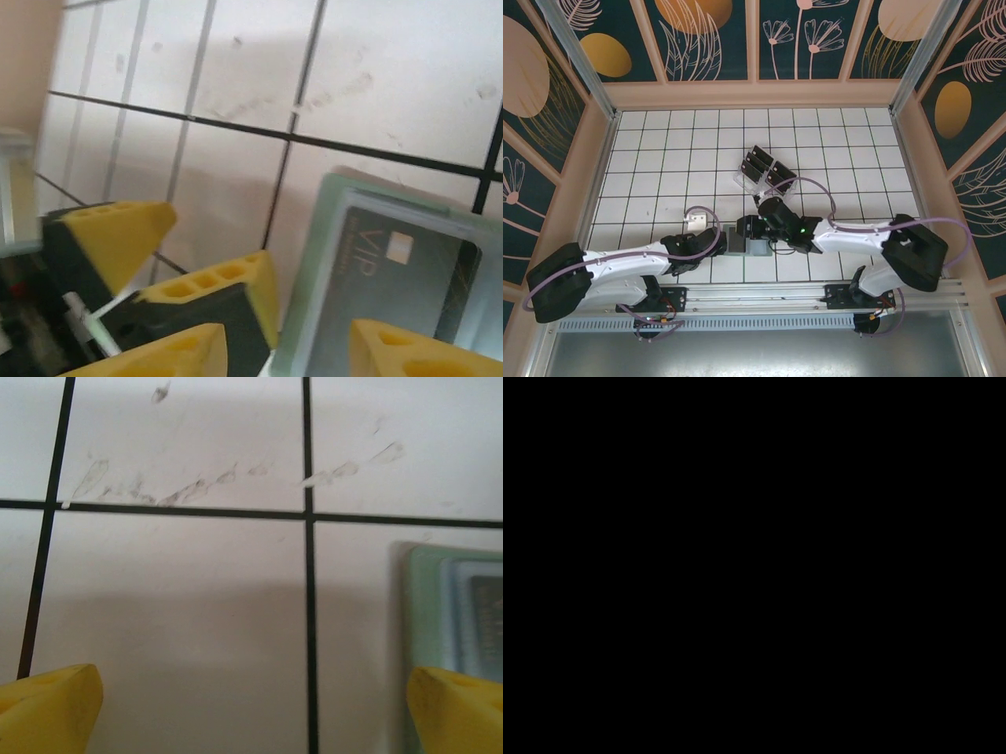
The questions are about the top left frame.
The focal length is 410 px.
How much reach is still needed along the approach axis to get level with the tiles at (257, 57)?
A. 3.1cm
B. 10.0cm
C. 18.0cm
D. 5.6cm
C
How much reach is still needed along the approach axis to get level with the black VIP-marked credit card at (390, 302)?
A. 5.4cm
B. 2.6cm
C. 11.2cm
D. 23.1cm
A
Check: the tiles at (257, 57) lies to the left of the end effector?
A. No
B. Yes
B
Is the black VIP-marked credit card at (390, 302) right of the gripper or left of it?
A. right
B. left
A
